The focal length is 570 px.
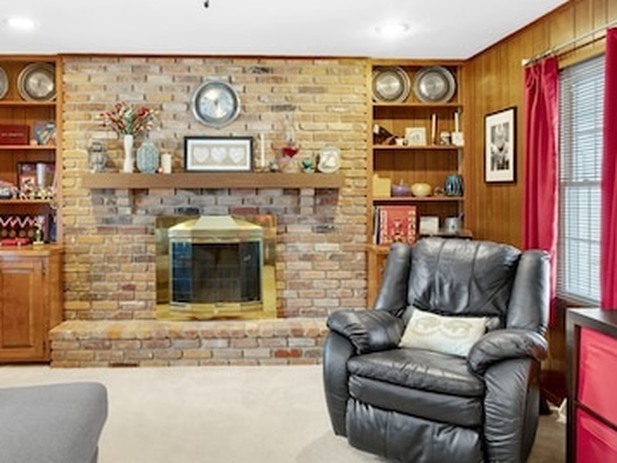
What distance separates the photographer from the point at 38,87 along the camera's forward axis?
456 centimetres

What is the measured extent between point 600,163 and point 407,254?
1222 millimetres

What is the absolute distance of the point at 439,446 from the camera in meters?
2.49

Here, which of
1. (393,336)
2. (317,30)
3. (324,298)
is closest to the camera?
(393,336)

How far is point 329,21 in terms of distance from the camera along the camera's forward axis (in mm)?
3834

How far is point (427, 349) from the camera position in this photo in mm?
2884

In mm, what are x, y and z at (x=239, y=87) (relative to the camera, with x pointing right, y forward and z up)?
(-586, 4708, 1200)

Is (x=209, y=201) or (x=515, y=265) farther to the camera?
(x=209, y=201)

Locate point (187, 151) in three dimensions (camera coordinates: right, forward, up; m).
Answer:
(-1.01, 4.64, 0.67)

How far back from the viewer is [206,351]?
4.31m

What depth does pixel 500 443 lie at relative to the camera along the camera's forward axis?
2.40 meters

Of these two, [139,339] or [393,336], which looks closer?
[393,336]

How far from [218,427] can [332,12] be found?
263 centimetres

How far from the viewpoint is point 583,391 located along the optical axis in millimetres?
2452

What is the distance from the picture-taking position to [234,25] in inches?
152

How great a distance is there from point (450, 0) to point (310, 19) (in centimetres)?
88

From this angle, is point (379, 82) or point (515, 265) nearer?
point (515, 265)

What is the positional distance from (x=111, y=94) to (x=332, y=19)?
195 cm

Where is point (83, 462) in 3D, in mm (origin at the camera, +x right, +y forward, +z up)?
(-777, 1876, -797)

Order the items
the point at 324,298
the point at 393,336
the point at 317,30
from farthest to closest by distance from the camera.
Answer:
1. the point at 324,298
2. the point at 317,30
3. the point at 393,336

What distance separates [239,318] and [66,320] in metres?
1.44

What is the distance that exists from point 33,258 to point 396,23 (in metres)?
3.14

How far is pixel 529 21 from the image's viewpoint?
3947 mm
